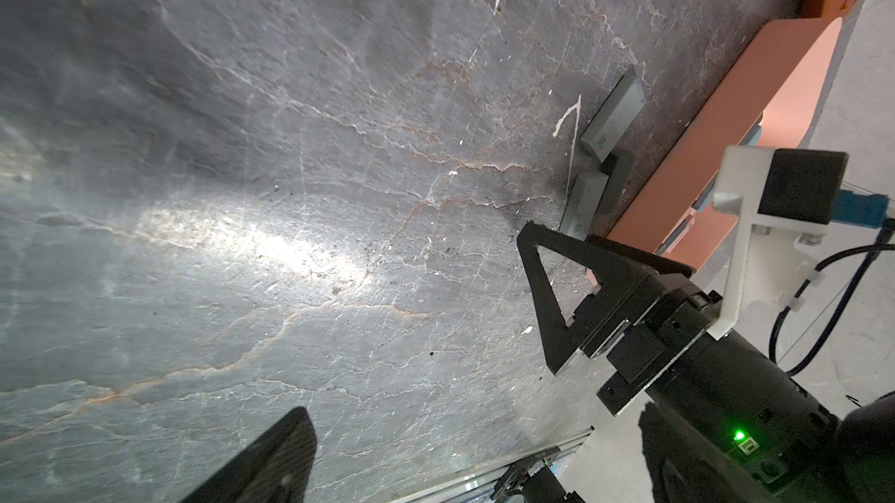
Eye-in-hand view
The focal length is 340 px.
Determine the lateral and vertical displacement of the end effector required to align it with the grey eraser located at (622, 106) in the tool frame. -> 85 mm right, then 63 mm up
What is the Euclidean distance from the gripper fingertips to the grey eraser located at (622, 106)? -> 182 mm
